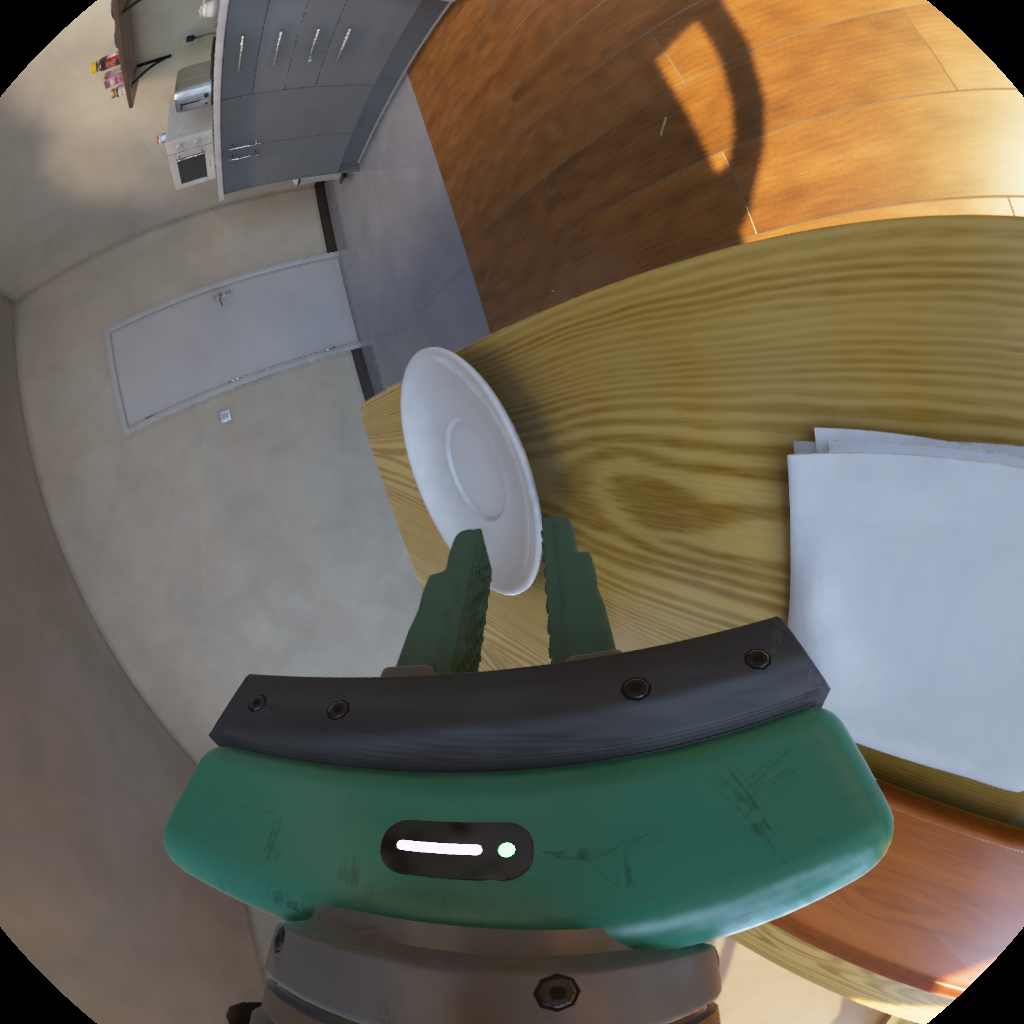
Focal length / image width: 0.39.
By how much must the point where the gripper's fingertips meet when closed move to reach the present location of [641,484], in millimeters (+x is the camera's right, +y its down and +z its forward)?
(48, -23, -5)

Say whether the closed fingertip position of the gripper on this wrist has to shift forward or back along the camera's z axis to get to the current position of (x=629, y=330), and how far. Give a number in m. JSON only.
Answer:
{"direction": "back", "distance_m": 0.030}

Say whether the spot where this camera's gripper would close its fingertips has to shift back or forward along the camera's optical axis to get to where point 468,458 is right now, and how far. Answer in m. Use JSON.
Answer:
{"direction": "forward", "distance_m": 0.097}

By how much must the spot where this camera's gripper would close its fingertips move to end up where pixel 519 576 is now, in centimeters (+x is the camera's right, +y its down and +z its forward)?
(0.3, 2.4, 7.5)

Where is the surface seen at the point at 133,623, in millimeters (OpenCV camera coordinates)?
(-2996, 883, 2037)

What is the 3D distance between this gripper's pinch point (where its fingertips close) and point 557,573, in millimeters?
44

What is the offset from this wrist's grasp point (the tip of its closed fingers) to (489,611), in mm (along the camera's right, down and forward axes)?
(-22, 76, 196)

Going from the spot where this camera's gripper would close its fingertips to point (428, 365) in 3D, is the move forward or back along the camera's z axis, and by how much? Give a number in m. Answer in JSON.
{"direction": "forward", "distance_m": 0.069}

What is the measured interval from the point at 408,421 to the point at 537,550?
15.1 centimetres

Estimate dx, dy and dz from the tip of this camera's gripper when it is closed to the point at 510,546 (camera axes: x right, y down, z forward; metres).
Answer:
(-0.002, 0.008, 0.088)

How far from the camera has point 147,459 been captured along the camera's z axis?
2.037 meters

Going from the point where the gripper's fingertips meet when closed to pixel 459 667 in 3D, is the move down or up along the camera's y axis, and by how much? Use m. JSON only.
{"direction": "down", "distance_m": 0.024}

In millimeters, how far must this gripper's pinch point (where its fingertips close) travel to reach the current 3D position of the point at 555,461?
54

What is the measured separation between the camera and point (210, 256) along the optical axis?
6.564 feet

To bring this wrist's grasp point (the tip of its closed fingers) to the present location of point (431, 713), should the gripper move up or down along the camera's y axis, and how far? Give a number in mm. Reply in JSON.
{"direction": "down", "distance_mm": 19}

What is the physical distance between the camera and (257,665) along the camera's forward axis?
2675 mm

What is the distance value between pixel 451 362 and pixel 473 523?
0.120 meters

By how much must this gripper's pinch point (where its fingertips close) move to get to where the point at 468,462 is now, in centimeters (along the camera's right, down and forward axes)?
(-2.9, -4.4, 9.9)

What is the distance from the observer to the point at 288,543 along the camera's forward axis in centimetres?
276.0

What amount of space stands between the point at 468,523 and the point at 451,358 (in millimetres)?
128
